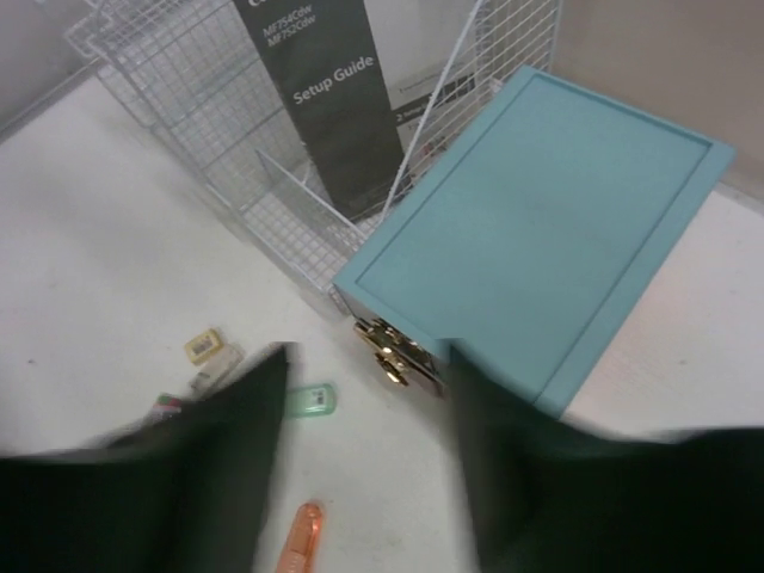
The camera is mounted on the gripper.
Toward which side of the frame must the teal box located at [523, 250] be moved to get to the yellow eraser? Say left or right. left
In comparison to the teal box located at [523, 250], how is the yellow eraser placed relative to the camera: closer or farther? farther
Compared to the teal box located at [523, 250], which way vertically is the yellow eraser in the image, down or up? down
